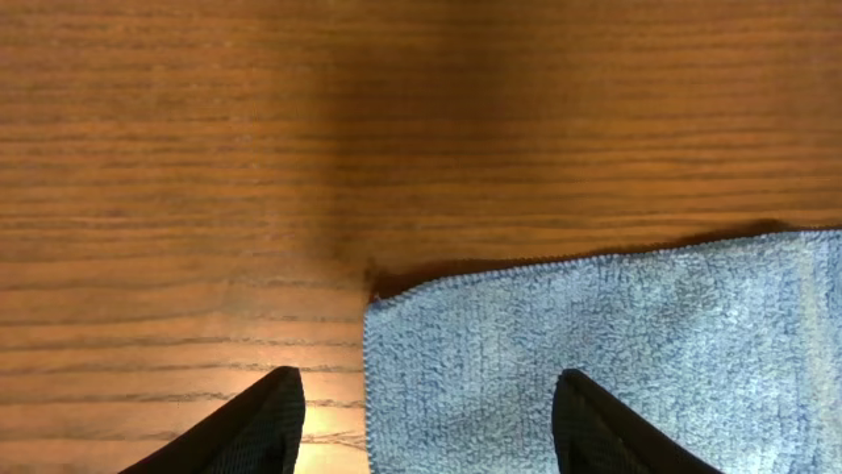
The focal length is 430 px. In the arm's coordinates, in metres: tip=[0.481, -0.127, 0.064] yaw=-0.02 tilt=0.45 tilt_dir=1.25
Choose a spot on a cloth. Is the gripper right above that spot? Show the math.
Cloth: pixel (697, 327)
Spot straight below the gripper: (397, 321)
Error right in the image ≈ 0.117 m
Error up in the image ≈ -0.003 m
Image right, in the arm's axes = (cos(yaw), sin(yaw)) = (cos(-0.02), sin(-0.02)) = (1.000, -0.020)
Image up, in the arm's axes = (-sin(yaw), cos(yaw)) = (0.020, 1.000)
Move = error right × image right + error up × image up = 0.117 × (1.000, -0.020) + (-0.003) × (0.020, 1.000) = (0.117, -0.005) m
Target = tip + move = (0.481, -0.127) + (0.117, -0.005) = (0.598, -0.132) m
Distance to move = √(0.117² + (-0.005)²) = 0.117 m
Lined up (within 0.02 m)? 0.117 ≥ 0.02, so no
